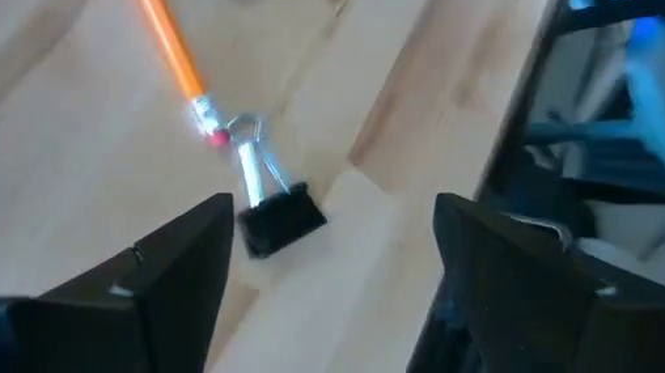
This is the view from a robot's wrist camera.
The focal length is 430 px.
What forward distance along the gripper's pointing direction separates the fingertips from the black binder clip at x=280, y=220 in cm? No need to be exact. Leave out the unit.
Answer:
6
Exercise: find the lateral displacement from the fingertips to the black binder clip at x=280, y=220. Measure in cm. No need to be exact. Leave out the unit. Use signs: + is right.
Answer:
-2
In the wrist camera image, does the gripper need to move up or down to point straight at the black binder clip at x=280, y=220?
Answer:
down
